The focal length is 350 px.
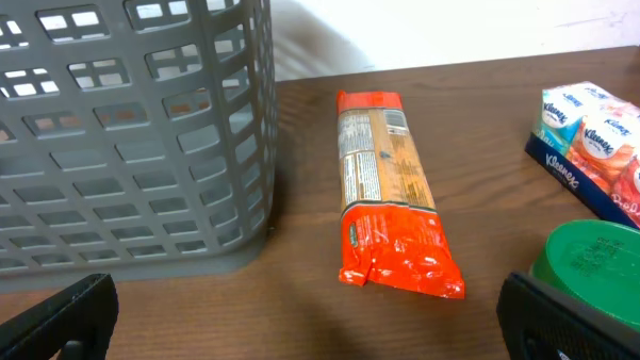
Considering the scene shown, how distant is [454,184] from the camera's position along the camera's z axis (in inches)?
14.18

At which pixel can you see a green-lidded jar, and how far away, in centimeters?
(597, 270), 17.9 centimeters

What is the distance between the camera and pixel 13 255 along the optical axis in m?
0.253

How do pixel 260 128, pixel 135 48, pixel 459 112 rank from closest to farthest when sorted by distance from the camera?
pixel 135 48 < pixel 260 128 < pixel 459 112

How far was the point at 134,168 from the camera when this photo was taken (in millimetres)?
201

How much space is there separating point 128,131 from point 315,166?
0.797 feet

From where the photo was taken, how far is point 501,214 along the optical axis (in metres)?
0.324

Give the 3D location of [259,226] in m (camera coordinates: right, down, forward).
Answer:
(-0.049, 0.037, 0.279)

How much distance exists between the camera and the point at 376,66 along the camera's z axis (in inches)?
23.73

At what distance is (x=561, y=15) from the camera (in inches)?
22.04

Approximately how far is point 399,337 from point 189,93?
210 millimetres

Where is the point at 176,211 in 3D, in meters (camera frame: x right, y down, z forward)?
(-0.097, 0.021, 0.231)

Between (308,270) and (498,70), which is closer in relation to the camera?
(308,270)

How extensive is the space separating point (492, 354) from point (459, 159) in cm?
21.8

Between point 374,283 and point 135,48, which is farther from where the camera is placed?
point 374,283

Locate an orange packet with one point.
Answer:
[392, 195]

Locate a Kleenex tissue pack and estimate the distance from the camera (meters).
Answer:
(603, 147), 0.293 meters

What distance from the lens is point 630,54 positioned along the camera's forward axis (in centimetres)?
56.6

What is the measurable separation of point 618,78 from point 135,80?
636 mm

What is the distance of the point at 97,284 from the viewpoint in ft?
0.281
